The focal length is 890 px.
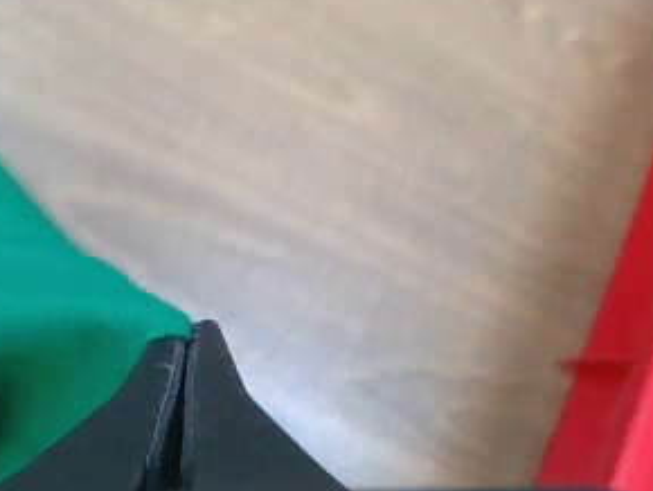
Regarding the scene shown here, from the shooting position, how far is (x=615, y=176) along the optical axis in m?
0.405

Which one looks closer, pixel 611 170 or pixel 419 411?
pixel 419 411

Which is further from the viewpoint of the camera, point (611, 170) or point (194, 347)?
point (611, 170)

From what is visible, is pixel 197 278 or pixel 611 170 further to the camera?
pixel 611 170

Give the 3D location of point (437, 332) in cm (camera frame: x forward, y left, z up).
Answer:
(37.0, -4.5, -3.5)

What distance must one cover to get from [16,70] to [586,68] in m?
0.248

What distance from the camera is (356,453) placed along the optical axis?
0.354m

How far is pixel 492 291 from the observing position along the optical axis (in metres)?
0.380

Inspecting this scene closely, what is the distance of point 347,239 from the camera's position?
36.4cm

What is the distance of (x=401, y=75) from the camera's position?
0.381m

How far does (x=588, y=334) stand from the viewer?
39.0 centimetres

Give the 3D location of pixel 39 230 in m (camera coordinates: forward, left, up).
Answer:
(0.319, 0.107, 0.005)

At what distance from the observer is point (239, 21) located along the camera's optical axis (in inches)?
14.26

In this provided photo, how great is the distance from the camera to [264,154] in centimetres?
35.8

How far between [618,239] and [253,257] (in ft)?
0.535

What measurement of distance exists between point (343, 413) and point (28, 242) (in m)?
0.139

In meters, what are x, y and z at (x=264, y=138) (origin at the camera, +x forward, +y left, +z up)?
(0.359, 0.026, 0.044)

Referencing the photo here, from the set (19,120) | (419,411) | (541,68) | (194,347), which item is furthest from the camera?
(541,68)

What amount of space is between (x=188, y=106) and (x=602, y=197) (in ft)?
0.608

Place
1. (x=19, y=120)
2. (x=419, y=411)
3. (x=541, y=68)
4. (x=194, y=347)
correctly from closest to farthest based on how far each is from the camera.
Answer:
(x=194, y=347), (x=19, y=120), (x=419, y=411), (x=541, y=68)

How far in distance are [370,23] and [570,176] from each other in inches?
4.33

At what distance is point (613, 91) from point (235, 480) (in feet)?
1.202

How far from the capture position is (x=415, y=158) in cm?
37.7
